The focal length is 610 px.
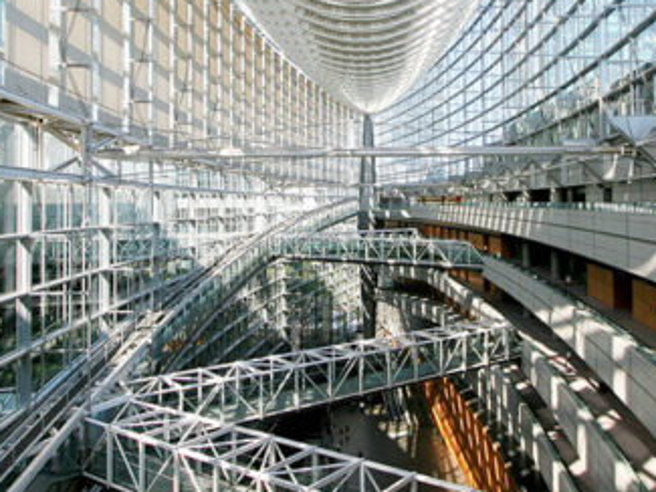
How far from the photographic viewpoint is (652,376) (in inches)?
356

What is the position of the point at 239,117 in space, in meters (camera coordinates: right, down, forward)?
(-4.26, -6.28, 29.55)

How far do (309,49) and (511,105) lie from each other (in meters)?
12.1

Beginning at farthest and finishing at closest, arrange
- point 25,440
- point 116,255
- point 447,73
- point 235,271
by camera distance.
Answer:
1. point 447,73
2. point 235,271
3. point 116,255
4. point 25,440

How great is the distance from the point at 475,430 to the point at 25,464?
1547 cm

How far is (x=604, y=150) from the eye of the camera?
15.5 m

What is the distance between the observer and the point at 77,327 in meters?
13.1

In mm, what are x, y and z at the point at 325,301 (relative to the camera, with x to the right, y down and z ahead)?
(-59, 3189, 37228)

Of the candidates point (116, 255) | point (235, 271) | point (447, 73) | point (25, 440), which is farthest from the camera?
point (447, 73)

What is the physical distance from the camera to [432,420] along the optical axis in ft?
95.0

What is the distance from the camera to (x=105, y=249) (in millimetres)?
14153

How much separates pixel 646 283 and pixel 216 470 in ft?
40.4

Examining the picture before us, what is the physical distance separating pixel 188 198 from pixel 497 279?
1170 centimetres

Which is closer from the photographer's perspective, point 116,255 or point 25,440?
point 25,440

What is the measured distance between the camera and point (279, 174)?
32.2 meters

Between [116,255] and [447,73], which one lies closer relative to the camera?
[116,255]

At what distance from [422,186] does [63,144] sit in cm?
4044

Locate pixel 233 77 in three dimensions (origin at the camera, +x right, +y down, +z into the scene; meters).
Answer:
(-4.44, -8.02, 28.65)

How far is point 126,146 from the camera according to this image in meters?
14.9

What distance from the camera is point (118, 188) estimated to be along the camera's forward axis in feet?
48.8

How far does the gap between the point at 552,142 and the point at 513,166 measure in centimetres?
274

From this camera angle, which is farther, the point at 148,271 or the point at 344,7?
the point at 344,7

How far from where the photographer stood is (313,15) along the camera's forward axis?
83.9 feet
